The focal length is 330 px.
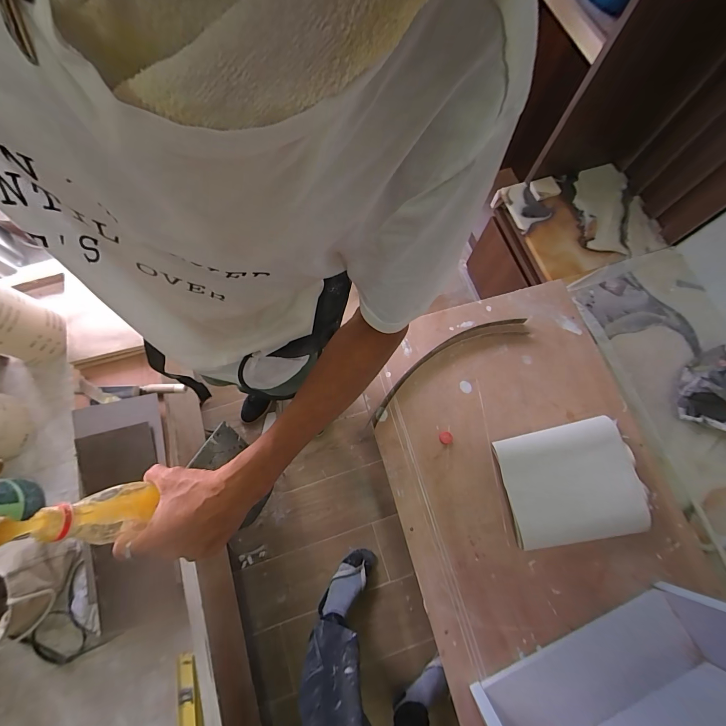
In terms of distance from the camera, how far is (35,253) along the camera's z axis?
1.58 m

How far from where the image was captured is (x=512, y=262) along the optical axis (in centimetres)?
120.9

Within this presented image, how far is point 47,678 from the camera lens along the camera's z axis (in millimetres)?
785

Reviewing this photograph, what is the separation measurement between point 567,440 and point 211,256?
38.56 inches

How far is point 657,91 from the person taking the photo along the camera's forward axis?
98.3 centimetres

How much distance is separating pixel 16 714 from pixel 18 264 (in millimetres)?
1727

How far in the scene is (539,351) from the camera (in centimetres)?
89.0

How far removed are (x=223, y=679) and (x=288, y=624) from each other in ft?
1.31

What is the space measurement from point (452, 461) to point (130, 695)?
3.132 feet

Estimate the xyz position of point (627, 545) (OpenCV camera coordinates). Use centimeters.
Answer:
(59.9, 41.3, 73.5)

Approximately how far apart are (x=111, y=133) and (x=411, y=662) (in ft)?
5.14

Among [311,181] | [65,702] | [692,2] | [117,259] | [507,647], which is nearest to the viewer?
[311,181]

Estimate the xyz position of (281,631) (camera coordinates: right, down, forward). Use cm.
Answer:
(-28.9, 95.5, 115.6)

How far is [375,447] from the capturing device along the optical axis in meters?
1.27

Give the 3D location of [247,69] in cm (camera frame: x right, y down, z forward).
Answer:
(-4.1, -10.3, 11.4)

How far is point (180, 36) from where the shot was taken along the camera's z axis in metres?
0.12

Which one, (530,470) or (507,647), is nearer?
(507,647)

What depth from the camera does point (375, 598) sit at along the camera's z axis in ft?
3.94

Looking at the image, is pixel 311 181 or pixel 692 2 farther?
pixel 692 2

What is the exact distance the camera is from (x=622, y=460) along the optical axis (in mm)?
769

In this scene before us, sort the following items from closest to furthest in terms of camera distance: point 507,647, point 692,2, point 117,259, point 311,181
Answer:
point 311,181 → point 117,259 → point 507,647 → point 692,2

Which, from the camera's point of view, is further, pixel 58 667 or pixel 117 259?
pixel 58 667

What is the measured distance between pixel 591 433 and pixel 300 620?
115.1 centimetres
